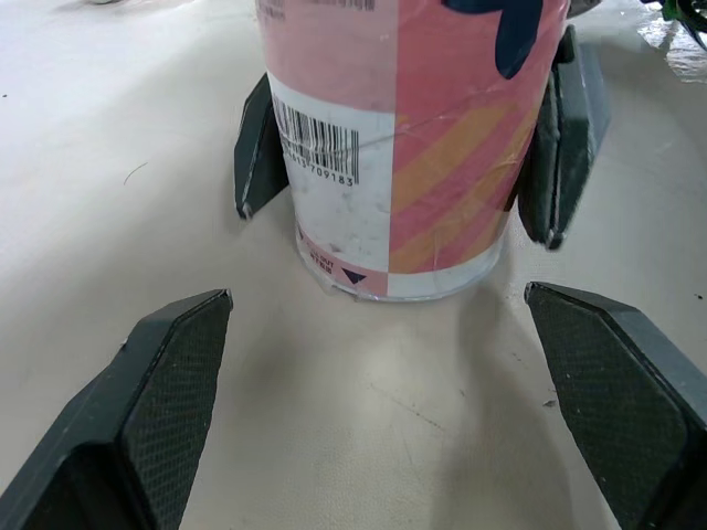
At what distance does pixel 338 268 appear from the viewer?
114 mm

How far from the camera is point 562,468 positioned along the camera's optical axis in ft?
0.285

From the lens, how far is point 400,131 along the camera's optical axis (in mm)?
80

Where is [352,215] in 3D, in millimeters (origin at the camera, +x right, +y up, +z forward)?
(0, 11, 97)

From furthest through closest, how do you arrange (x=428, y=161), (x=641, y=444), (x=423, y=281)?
(x=423, y=281)
(x=428, y=161)
(x=641, y=444)

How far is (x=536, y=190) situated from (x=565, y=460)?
58 mm

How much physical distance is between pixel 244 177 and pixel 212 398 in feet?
0.193

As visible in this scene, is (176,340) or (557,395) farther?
(557,395)

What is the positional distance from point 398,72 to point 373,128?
0.012 metres

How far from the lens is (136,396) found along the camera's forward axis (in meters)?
0.060

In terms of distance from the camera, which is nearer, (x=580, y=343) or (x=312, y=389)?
(x=580, y=343)

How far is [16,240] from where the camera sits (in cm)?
13.8

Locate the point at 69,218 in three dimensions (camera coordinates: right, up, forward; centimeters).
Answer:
(-9.6, 1.6, 14.5)

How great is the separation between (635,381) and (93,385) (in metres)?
0.080

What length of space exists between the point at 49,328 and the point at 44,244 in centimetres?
3.7

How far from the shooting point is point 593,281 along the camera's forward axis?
12.0 centimetres

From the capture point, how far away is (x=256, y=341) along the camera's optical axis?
0.109 m

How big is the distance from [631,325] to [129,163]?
170 mm

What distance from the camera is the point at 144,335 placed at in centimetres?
7.1

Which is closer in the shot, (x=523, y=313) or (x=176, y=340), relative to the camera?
(x=176, y=340)

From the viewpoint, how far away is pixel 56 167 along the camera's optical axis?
0.167m

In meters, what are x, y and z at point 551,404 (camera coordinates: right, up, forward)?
(0.044, -0.031, 0.097)

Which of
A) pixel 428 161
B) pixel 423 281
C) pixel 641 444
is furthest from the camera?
pixel 423 281
